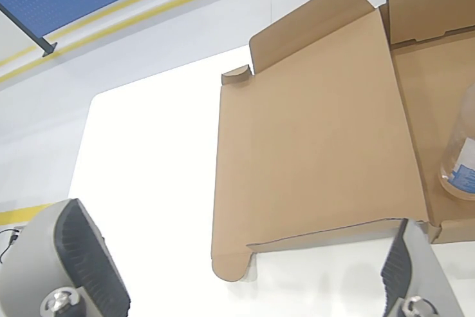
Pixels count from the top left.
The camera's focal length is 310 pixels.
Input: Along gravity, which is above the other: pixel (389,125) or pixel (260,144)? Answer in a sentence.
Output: Of pixel (389,125) and pixel (260,144), pixel (389,125) is higher.
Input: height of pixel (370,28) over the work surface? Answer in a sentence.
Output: Relative to the work surface, the height of pixel (370,28) is 63 millimeters.
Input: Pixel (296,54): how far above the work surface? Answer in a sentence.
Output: Measured up from the work surface, pixel (296,54) is at 32 millimeters.
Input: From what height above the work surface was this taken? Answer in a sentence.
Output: The lens's height over the work surface is 384 millimeters.
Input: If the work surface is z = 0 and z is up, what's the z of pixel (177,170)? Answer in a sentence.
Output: Pixel (177,170) is 0 millimeters above the work surface.
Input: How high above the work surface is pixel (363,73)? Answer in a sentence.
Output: Pixel (363,73) is 57 millimeters above the work surface.
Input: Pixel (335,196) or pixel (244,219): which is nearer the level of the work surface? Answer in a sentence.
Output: The one that's lower is pixel (244,219).
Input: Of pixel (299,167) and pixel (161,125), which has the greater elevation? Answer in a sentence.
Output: Of pixel (299,167) and pixel (161,125), pixel (299,167) is higher.
